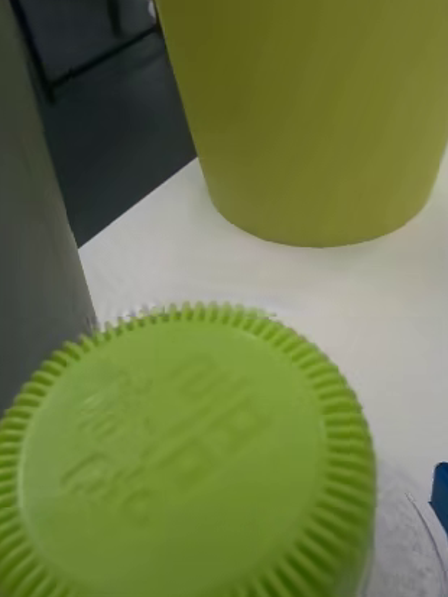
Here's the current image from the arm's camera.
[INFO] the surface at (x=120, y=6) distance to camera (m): 2.482
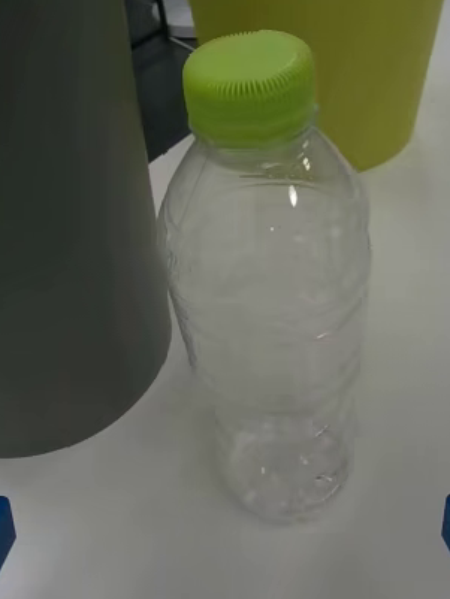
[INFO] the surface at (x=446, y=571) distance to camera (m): 0.244
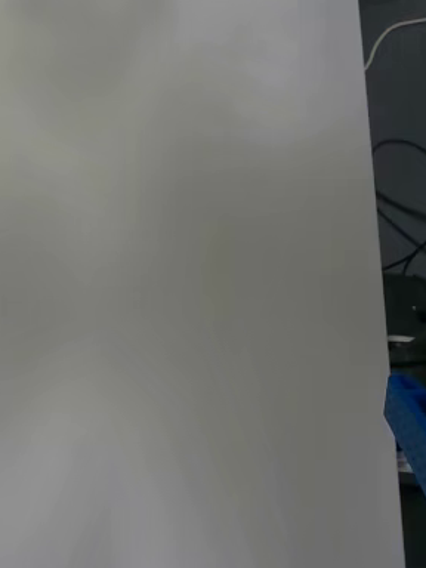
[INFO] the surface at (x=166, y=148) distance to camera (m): 0.530
